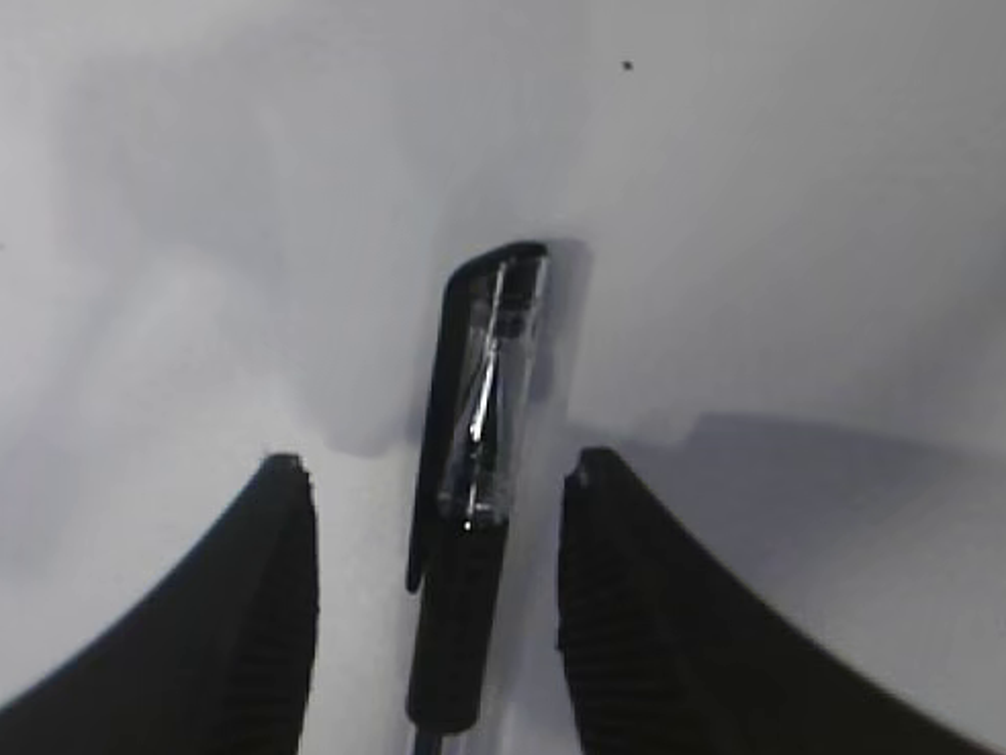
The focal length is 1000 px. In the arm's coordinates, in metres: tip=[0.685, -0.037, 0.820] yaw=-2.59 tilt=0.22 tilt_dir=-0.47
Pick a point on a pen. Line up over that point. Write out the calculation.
Pen: at (475, 494)
Where the gripper would land: (443, 428)
Gap right in the picture: about 0.004 m
Gap up in the picture: about -0.008 m
Picture right, in the arm's axes = (cos(yaw), sin(yaw)) = (cos(-2.59), sin(-2.59)) = (-0.852, -0.524)
Picture up, in the arm's axes = (-sin(yaw), cos(yaw)) = (0.524, -0.852)
Move = gap right * picture right + gap up * picture up = 0.004 * (-0.852, -0.524) + (-0.008) * (0.524, -0.852) = (-0.008, 0.005) m
Goal = tip + move = (0.685, -0.037) + (-0.008, 0.005) = (0.677, -0.032) m
Length of the move = sqrt((-0.008)^2 + 0.005^2) = 0.009 m
Lined up before moving (within 0.02 m)? 0.009 < 0.02, so yes
